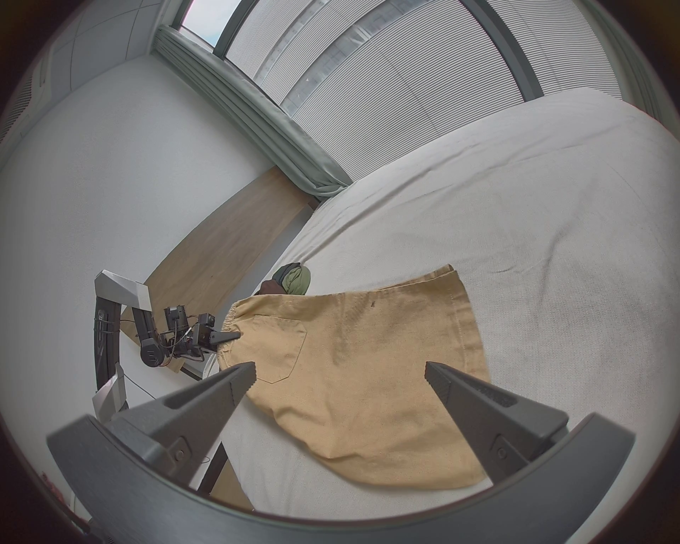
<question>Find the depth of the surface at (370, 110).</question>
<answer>0.878 meters</answer>
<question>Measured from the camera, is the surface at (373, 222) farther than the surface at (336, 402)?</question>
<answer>yep</answer>
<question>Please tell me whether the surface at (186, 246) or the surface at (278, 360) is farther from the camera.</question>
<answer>the surface at (186, 246)</answer>
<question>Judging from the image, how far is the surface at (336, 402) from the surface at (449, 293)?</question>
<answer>0.208 meters</answer>
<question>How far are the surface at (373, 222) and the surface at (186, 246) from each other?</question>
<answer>0.945 meters</answer>
